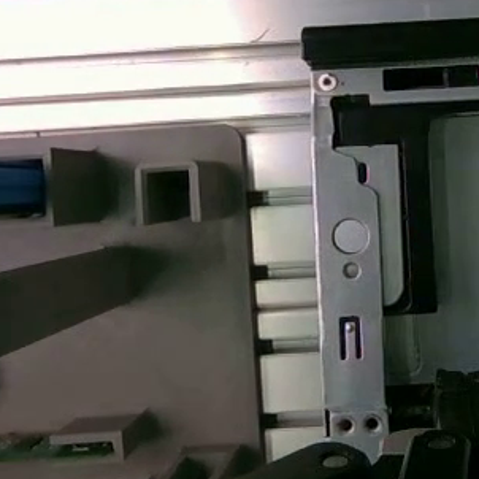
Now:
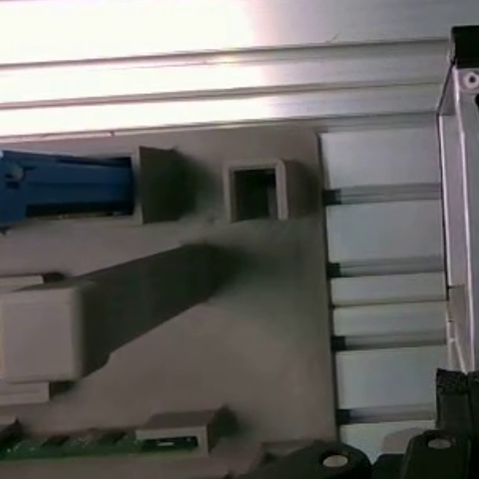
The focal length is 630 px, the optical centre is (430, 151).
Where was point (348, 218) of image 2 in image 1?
[275, 219]
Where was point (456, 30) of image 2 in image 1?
[307, 31]
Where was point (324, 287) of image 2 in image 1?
[248, 290]
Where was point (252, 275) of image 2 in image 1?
[176, 277]
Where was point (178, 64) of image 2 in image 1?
[102, 64]
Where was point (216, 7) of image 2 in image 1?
[141, 6]
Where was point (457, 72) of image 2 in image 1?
[312, 74]
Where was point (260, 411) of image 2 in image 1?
[183, 415]
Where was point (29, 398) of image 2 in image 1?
out of view
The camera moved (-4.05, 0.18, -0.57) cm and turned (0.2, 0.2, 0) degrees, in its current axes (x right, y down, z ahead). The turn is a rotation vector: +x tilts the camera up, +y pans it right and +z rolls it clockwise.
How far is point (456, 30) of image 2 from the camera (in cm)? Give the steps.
Match in image 1: (307, 31)
Lens distortion: small
Without the rotation = (307, 31) rotated by (-0.2, -0.2, 0) degrees = (305, 33)
Parallax in x = 305 - 456 = -151 px
Pixels from centre = 305 - 430 = -125 px
Depth = (focal length * move right - pixels from centre * move ahead) / parallax = (630 * (-4.05) - (-125) * (-0.57)) / (-151) = (-2551.5 - 71.25) / (-151) = -2622.75 / (-151) = 17.4 cm
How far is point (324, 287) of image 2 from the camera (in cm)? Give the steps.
Match in image 1: (248, 290)
Lens distortion: small
Without the rotation = (248, 290) rotated by (-0.2, -0.2, 0) degrees = (245, 292)
Parallax in x = 245 - 324 = -79 px
Pixels from centre = 245 - 430 = -185 px
Depth = (focal length * move right - pixels from centre * move ahead) / parallax = (630 * (-4.05) - (-185) * (-0.57)) / (-79) = (-2551.5 - 105.45) / (-79) = -2656.95 / (-79) = 33.6 cm
